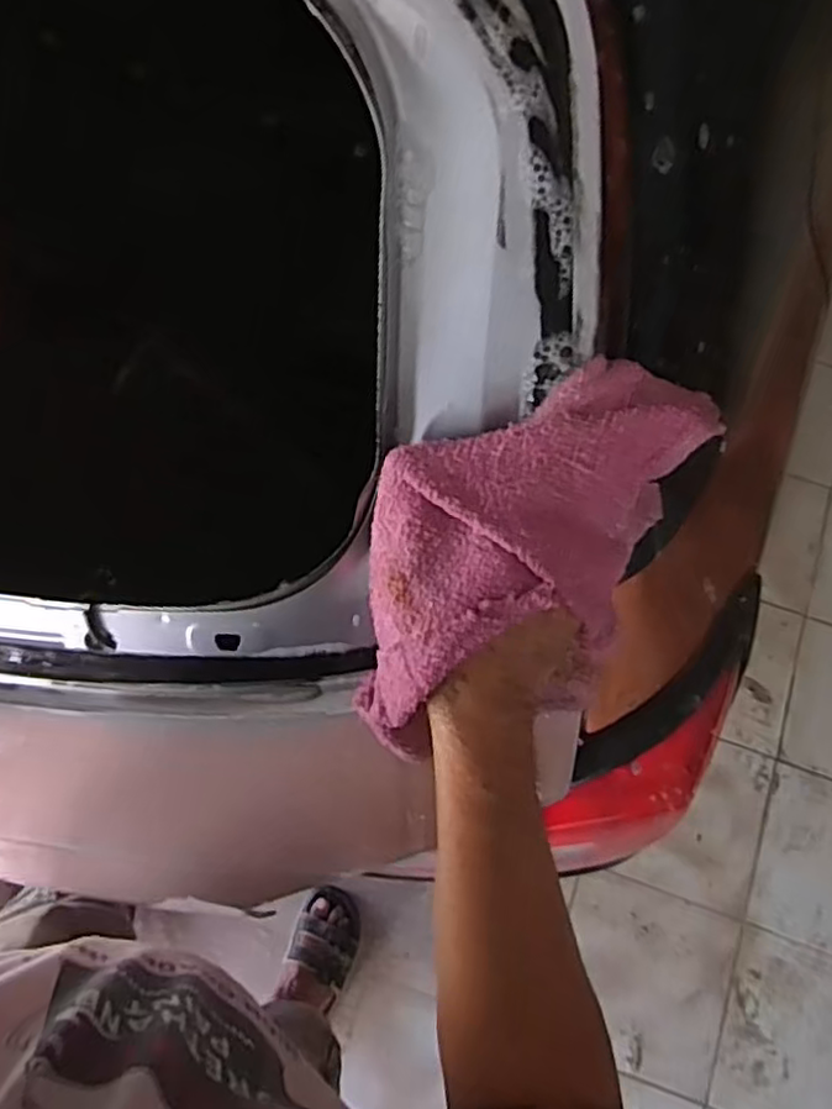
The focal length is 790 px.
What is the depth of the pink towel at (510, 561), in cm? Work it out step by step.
Edges: (599, 358), (394, 752)
Physical span ≈ 22.4 cm
Apparent span = √((599 − 394)² + (752 − 358)²) = 444 px
Distance = focal length × physical span / apparent span = 790 × 22.4 / 444 = 39.9 cm
